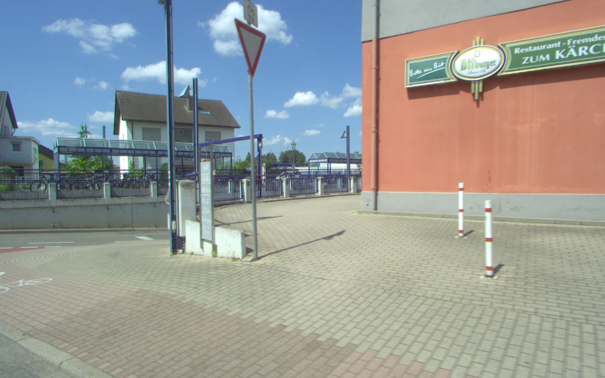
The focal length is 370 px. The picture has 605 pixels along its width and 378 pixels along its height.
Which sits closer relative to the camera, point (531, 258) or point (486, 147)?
point (531, 258)

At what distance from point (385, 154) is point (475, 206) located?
2.29 m

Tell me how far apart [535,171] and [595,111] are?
1.36m

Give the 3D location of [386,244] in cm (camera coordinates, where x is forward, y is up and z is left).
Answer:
(640, -91, -144)

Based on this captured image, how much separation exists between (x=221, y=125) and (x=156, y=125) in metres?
6.92

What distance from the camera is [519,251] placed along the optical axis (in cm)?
553

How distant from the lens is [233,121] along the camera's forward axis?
44839 mm

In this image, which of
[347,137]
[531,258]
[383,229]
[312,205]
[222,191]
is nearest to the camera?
[531,258]

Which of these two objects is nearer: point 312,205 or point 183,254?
point 183,254

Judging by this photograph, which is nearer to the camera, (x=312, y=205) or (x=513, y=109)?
(x=513, y=109)

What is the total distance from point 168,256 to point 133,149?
18793mm

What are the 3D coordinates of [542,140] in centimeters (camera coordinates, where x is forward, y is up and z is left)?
(726, 89, -464)

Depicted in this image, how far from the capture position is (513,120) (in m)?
7.51

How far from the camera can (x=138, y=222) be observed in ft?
72.5

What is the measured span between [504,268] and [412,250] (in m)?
1.39

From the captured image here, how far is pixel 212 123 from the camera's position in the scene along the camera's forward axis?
42.8 metres

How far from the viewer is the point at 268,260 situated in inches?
232

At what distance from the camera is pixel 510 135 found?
7536 mm

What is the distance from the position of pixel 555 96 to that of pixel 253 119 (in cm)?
574

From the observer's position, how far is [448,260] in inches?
212

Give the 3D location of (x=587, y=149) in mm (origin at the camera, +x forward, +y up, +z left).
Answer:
(6900, 692, -5241)

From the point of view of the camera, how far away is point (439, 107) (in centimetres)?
826

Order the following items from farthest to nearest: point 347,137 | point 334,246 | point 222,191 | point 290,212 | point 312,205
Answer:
point 347,137 > point 222,191 > point 312,205 > point 290,212 > point 334,246
